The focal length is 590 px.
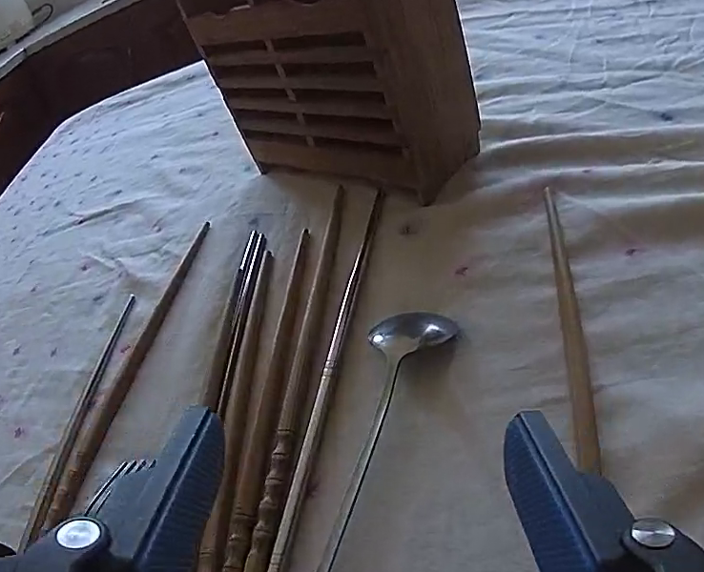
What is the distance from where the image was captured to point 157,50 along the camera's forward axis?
138.8cm

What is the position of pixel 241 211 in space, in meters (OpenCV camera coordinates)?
(-0.068, -0.046, 0.357)

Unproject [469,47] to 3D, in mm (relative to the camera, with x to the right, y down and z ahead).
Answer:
(93, -188, 431)

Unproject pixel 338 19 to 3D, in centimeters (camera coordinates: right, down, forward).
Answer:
(-0.7, -12.1, 24.8)

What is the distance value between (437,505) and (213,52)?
280 mm

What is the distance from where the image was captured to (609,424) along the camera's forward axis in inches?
7.04

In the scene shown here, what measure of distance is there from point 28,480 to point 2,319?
6.42 inches

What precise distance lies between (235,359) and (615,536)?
0.21 meters

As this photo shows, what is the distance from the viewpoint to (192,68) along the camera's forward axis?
636mm

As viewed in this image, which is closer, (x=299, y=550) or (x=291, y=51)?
(x=299, y=550)

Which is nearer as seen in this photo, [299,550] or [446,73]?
[299,550]

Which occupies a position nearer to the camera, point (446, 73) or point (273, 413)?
point (273, 413)

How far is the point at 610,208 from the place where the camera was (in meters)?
0.25

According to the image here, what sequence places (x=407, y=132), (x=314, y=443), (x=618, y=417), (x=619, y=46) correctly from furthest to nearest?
(x=619, y=46) → (x=407, y=132) → (x=314, y=443) → (x=618, y=417)

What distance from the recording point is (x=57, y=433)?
0.855 feet

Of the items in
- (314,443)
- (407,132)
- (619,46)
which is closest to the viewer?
(314,443)

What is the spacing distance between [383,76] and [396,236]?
0.08 m

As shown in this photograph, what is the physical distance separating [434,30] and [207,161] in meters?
0.22

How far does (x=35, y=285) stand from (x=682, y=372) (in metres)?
0.40

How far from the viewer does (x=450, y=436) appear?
198 mm

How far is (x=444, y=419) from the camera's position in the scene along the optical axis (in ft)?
0.67

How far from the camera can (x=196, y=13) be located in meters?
0.32

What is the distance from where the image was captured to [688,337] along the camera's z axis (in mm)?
190
